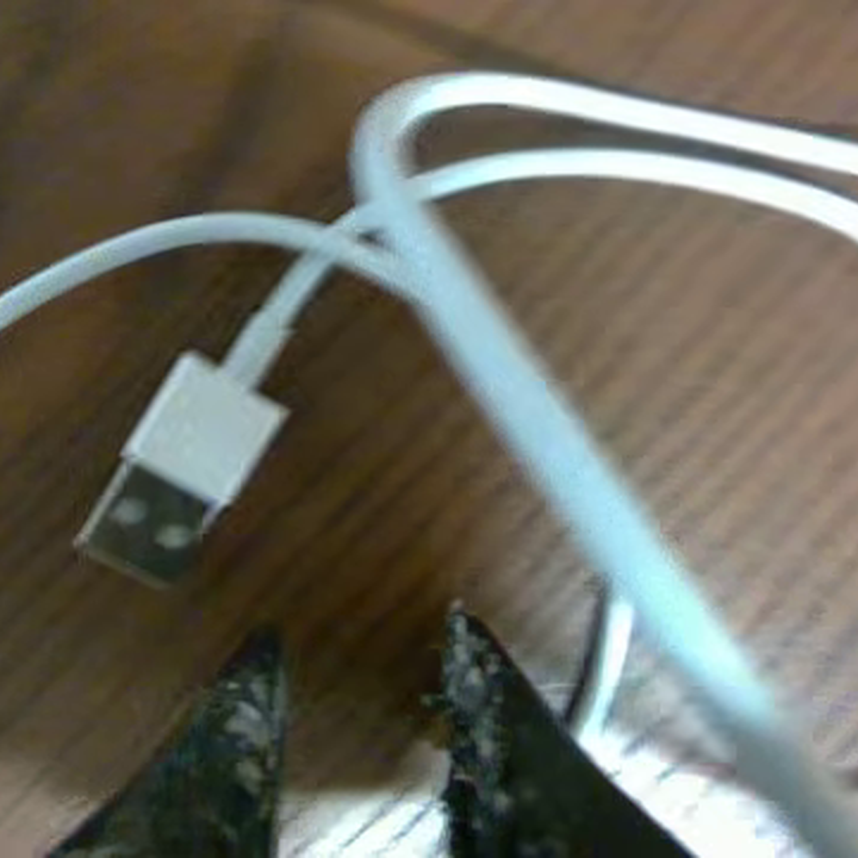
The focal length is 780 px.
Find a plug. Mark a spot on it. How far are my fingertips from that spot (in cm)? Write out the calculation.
Where the fingertips would meet: at (346, 709), depth ≈ 9.5 cm
Plug: at (208, 425), depth ≈ 9.0 cm
Forward = object depth - fingertip depth = 9.0 - 9.5 = -0.5 cm
Right of the fingertips ≈ -1.6 cm
Down from the fingertips ≈ -3.5 cm
Total distance = sqrt(forward^2 + right^2 + down^2) = sqrt((-0.5)^2 + (-1.6)^2 + (-3.5)^2) = 3.9 cm
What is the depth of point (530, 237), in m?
0.094
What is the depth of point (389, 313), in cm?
9.5
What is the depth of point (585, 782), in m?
0.063
